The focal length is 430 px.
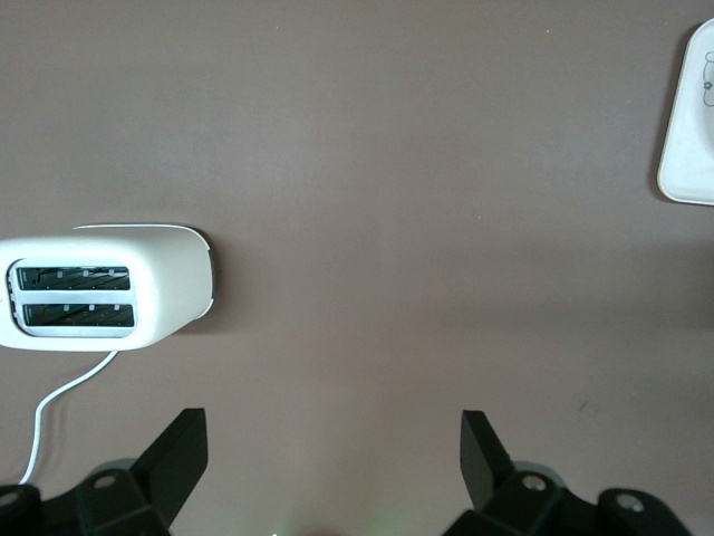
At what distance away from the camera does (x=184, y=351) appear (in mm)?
643

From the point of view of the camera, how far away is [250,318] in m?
0.63

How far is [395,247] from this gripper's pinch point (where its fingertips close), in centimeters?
44.8

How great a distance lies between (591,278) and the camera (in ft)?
1.94

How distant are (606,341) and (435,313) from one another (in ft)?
0.80

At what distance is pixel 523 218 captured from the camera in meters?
0.58

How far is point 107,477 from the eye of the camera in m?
0.10

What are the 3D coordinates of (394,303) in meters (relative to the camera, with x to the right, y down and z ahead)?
(0.048, 0.043, 0.612)

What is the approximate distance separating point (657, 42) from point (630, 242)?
25.0 cm

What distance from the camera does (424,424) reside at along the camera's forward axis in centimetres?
64.2

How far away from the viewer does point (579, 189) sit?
0.57 meters

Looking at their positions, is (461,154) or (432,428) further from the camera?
(432,428)

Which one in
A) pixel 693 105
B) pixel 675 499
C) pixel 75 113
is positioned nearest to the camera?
pixel 693 105

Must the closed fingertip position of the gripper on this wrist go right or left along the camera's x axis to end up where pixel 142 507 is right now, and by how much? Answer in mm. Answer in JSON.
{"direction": "left", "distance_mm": 36}

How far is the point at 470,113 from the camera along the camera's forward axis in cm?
56.1

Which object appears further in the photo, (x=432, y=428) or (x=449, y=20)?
(x=432, y=428)

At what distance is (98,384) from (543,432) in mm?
677

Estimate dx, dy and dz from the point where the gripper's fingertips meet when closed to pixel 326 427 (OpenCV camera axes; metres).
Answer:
(-0.041, 0.170, 0.487)

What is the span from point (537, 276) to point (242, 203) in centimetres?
41.9

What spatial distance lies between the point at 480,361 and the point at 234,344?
358mm

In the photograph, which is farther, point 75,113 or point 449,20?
point 75,113

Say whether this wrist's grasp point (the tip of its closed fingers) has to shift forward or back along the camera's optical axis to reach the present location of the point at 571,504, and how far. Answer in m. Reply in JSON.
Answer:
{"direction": "back", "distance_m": 0.060}

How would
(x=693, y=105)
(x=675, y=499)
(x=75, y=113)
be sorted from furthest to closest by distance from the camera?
(x=675, y=499) > (x=75, y=113) > (x=693, y=105)

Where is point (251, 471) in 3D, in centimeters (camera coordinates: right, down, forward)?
(-17.0, 31.1, 67.2)

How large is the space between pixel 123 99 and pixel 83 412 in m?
0.47

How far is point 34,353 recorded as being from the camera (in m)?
0.66

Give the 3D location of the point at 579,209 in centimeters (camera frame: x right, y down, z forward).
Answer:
(29.3, -8.5, 57.5)
